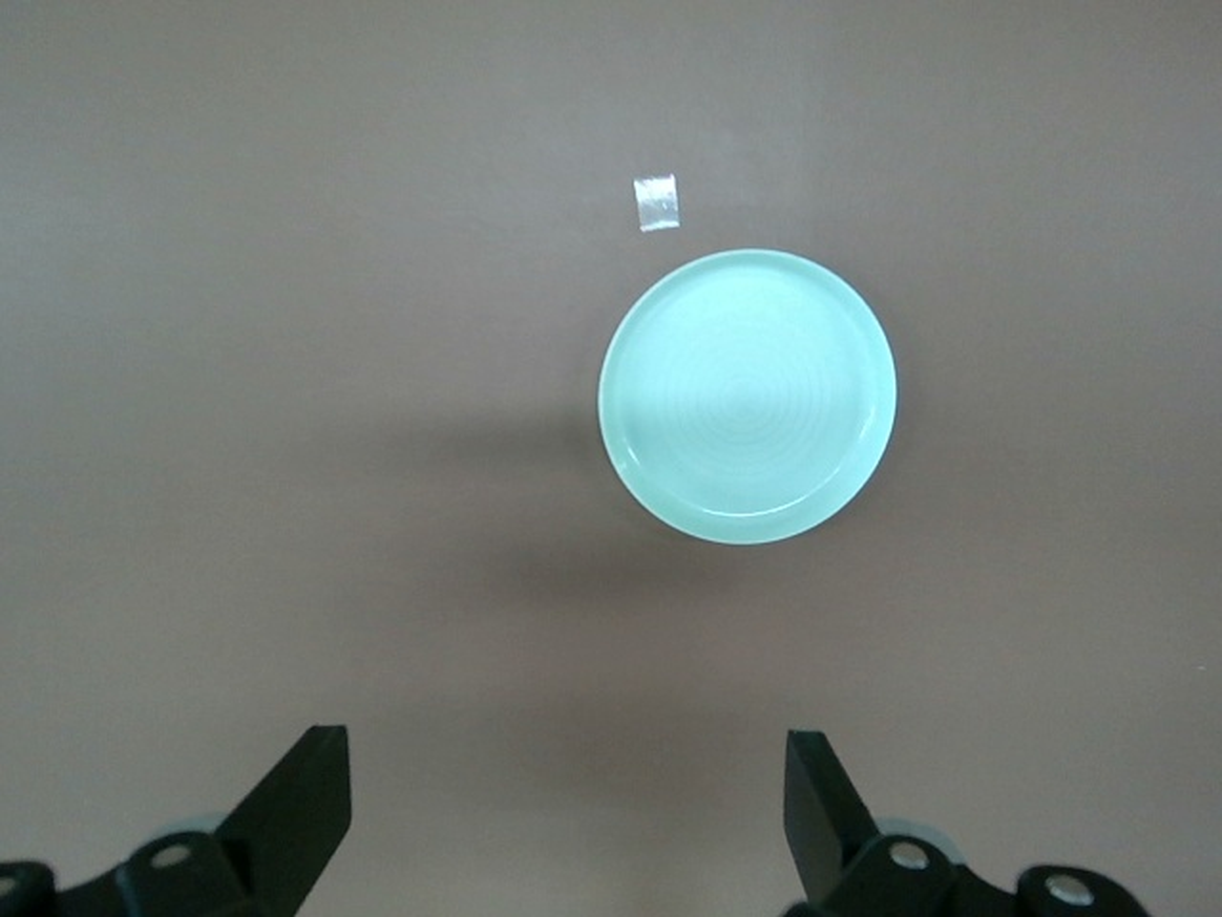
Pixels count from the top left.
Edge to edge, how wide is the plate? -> Maybe 186 mm.
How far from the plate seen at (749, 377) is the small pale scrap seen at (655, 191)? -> ~127 mm
